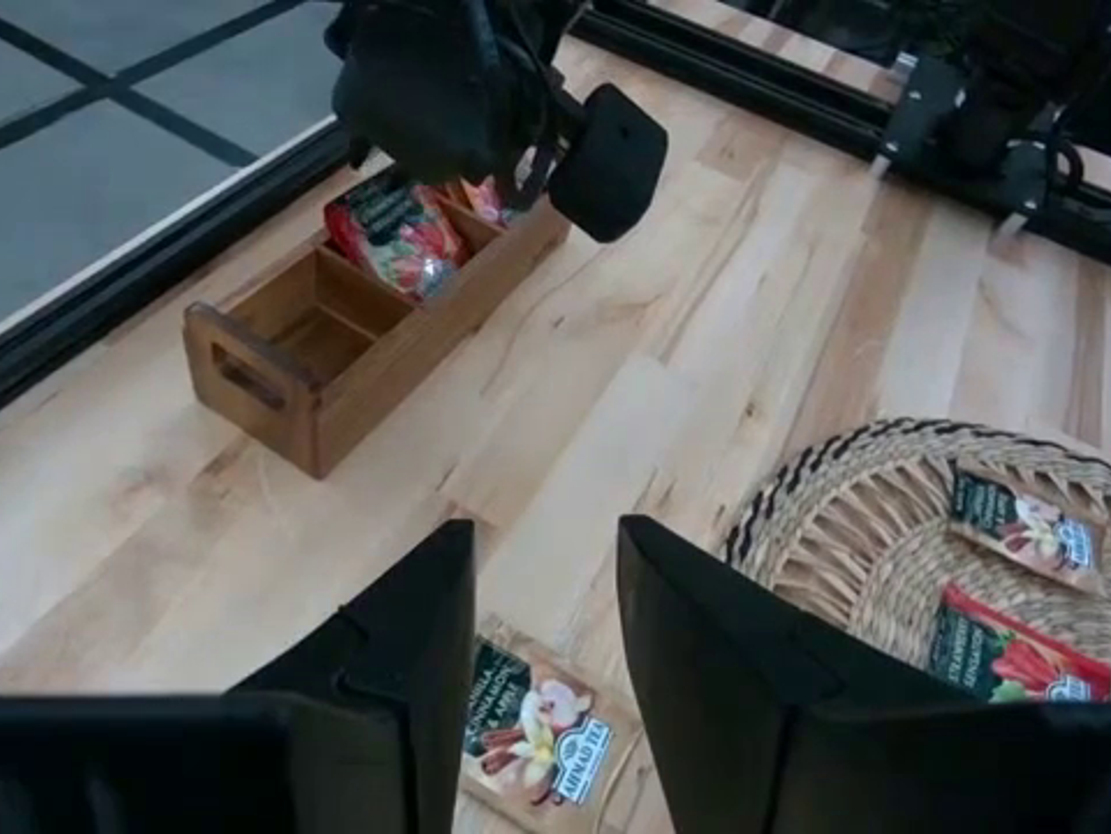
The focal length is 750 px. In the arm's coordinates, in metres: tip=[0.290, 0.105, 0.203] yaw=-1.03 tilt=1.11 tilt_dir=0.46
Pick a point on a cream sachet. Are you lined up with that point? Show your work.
Cream sachet: at (540, 728)
Where the gripper would land if it went straight down: below the picture
Offset right in the picture ~ 0.041 m
Offset up in the picture ~ 0.045 m
Picture right, in the arm's axes = (cos(yaw), sin(yaw)) = (cos(-1.03), sin(-1.03)) = (0.515, -0.857)
Picture up, in the arm's axes = (-sin(yaw), cos(yaw)) = (0.857, 0.515)
Move = offset right * picture right + offset up * picture up = 0.041 * (0.515, -0.857) + 0.045 * (0.857, 0.515) = (0.060, -0.012) m
Goal = tip + move = (0.290, 0.105) + (0.060, -0.012) = (0.350, 0.093) m
Length of the move = sqrt(0.060**2 + (-0.012)**2) = 0.061 m
Lined up (within 0.02 m)? 0.061 >= 0.02, so no
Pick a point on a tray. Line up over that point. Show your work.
Tray: at (295, 369)
Where the gripper would land if it went straight down: below the picture
Offset right in the picture ~ -0.066 m
Offset up in the picture ~ 0.158 m
Picture right, in the arm's axes = (cos(yaw), sin(yaw)) = (cos(-1.03), sin(-1.03)) = (0.515, -0.857)
Picture up, in the arm's axes = (-sin(yaw), cos(yaw)) = (0.857, 0.515)
Move = offset right * picture right + offset up * picture up = -0.066 * (0.515, -0.857) + 0.158 * (0.857, 0.515) = (0.101, 0.138) m
Goal = tip + move = (0.290, 0.105) + (0.101, 0.138) = (0.391, 0.243) m
Length of the move = sqrt(0.101**2 + 0.138**2) = 0.171 m
Lined up before the move (within 0.02 m)? 0.171 >= 0.02, so no
